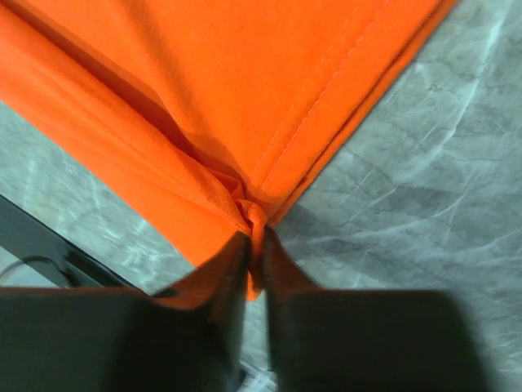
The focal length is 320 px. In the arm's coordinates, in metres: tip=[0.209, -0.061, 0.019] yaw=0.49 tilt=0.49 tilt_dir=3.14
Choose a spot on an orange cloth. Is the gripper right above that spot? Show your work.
Orange cloth: at (207, 109)
Going straight down, the gripper lands at: (263, 223)
Gap right in the picture ~ -0.025 m
Gap up in the picture ~ 0.054 m
Picture right, in the arm's axes = (cos(yaw), sin(yaw)) = (cos(0.49), sin(0.49)) = (0.882, 0.471)
Picture up, in the arm's axes = (-sin(yaw), cos(yaw)) = (-0.471, 0.882)
Move = gap right * picture right + gap up * picture up = -0.025 * (0.882, 0.471) + 0.054 * (-0.471, 0.882) = (-0.047, 0.036) m
Goal = tip + move = (0.209, -0.061) + (-0.047, 0.036) = (0.162, -0.025) m
Length of the move = sqrt((-0.047)**2 + 0.036**2) = 0.059 m
Lined up (within 0.02 m)? 0.059 >= 0.02, so no
